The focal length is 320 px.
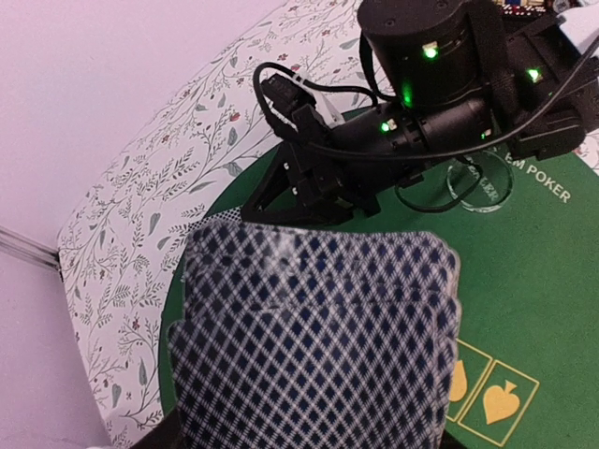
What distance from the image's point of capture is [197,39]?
1.488 ft

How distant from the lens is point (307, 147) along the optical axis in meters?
0.195

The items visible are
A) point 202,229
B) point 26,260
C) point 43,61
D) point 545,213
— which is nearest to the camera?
point 202,229

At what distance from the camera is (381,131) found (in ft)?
0.630

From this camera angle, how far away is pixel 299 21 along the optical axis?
448 mm

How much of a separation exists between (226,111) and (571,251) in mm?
424

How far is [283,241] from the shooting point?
63mm

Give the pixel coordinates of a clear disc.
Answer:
(479, 187)

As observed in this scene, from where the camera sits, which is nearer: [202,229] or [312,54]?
[202,229]

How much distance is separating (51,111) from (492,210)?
58.1cm

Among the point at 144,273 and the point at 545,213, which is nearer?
the point at 545,213

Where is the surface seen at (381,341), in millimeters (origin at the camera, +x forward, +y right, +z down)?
(56, 16, 23)

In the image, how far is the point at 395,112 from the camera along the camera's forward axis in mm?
190

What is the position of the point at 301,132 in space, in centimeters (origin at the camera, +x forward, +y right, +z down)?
(20.0, 0.3, -5.7)

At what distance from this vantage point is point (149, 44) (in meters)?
0.411

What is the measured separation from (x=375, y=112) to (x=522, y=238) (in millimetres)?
157

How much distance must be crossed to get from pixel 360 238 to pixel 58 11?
50.7 cm

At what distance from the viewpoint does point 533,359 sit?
176 millimetres
